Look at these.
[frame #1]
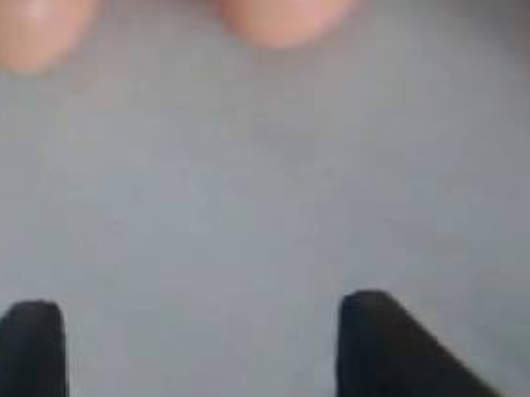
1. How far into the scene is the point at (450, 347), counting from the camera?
~257 mm.
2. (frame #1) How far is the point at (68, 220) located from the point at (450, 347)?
~112 mm.
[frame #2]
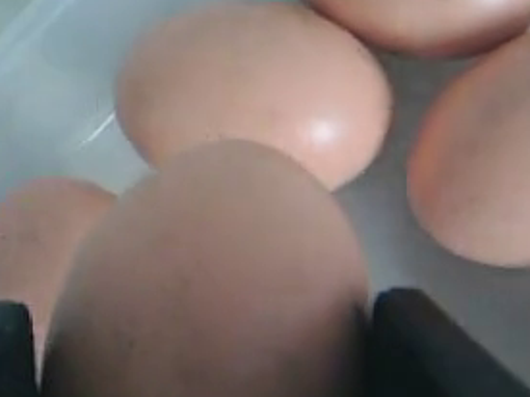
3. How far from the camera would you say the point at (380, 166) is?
~218 mm.
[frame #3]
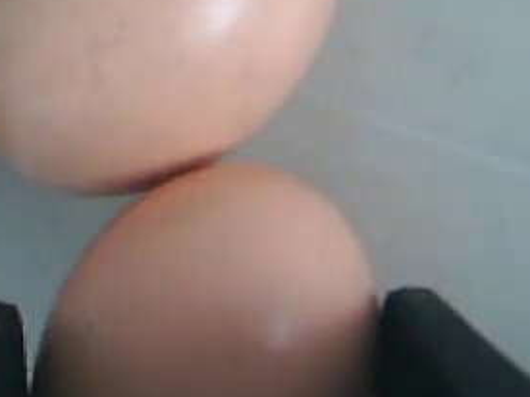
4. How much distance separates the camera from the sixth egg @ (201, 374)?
~103 mm.
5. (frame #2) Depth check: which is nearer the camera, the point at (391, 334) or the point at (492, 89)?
The point at (391, 334).
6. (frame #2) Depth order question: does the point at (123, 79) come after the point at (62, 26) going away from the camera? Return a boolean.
False
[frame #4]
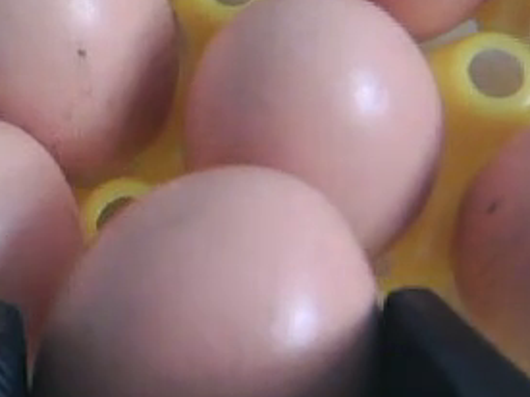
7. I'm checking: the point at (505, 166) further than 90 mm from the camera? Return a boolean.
True
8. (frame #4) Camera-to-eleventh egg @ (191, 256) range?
~108 mm.
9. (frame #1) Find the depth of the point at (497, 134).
~264 mm.
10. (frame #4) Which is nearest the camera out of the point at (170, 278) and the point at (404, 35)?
The point at (170, 278).
